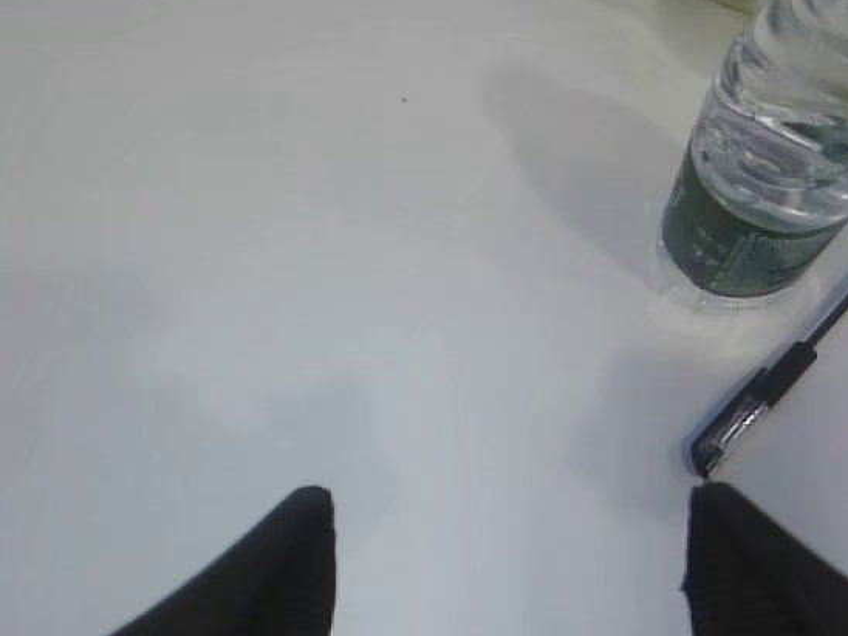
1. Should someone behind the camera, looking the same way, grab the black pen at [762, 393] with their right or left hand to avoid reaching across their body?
right
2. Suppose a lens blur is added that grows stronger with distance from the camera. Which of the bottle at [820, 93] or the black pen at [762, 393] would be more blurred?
the black pen
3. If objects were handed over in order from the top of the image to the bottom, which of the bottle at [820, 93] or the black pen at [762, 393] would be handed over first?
the bottle
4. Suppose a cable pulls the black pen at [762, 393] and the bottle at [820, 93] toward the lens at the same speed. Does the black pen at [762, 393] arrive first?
no
